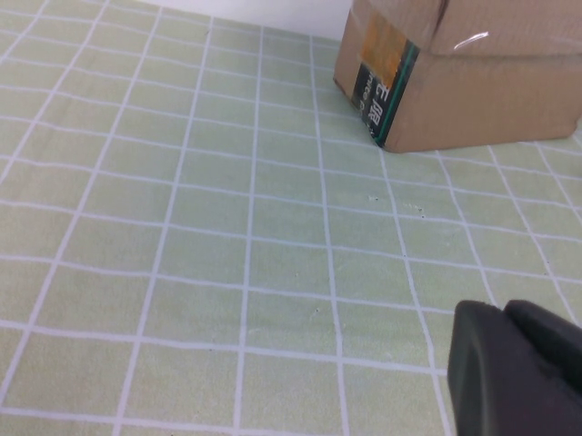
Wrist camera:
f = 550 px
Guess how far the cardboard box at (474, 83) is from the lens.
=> about 0.39 m
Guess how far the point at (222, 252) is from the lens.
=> about 0.31 m
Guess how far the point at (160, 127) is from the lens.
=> about 0.38 m
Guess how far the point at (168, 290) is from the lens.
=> about 0.28 m
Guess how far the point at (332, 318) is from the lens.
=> about 0.29 m
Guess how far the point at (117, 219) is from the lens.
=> about 0.31 m
